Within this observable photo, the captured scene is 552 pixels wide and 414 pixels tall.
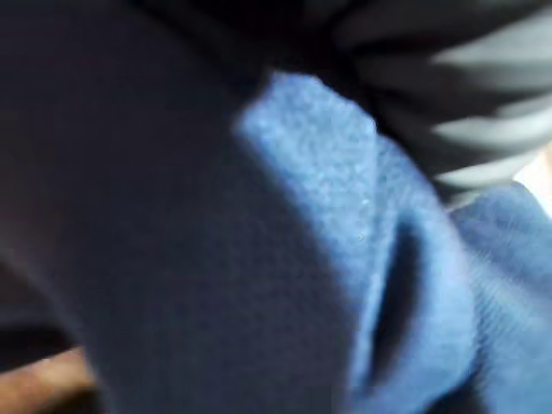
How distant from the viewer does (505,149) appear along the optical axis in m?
0.064

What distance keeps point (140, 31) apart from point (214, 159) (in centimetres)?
3.5

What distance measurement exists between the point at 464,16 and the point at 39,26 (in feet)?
0.289

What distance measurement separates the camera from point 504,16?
4.4cm

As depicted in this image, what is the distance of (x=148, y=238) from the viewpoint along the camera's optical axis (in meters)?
0.055

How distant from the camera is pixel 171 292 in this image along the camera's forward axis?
53mm

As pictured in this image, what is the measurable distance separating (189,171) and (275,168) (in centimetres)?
1.8

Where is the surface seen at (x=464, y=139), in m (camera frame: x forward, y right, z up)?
(0.063, 0.042, 0.019)

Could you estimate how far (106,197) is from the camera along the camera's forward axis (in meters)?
0.057

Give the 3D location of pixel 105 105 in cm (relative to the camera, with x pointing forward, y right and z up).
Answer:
(5.9, -3.8, 2.6)

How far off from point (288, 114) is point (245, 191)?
0.064ft

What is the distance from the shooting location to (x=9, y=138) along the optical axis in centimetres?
5.8

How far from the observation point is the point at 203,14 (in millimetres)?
61

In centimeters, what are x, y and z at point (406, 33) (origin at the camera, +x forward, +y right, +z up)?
(5.1, 2.4, 3.6)

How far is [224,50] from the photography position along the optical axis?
62 mm

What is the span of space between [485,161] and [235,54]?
65 millimetres

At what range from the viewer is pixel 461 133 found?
6.2 cm

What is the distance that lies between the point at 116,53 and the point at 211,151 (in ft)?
0.107
